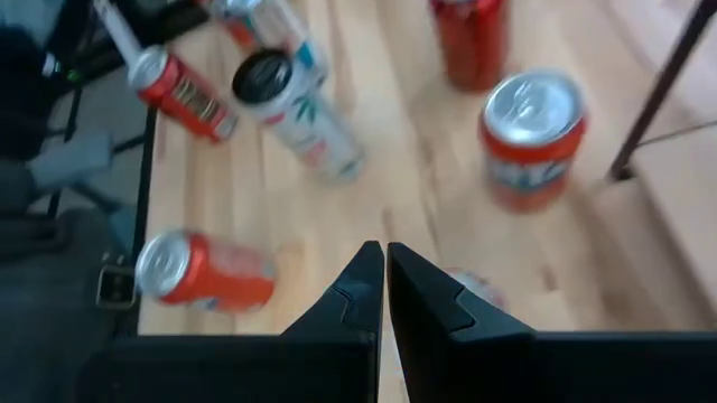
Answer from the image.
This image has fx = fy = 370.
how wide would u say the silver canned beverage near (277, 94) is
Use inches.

1.9 inches

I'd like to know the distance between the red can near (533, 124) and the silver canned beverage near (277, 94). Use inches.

6.8 inches

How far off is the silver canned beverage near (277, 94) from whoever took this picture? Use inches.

10.4 inches

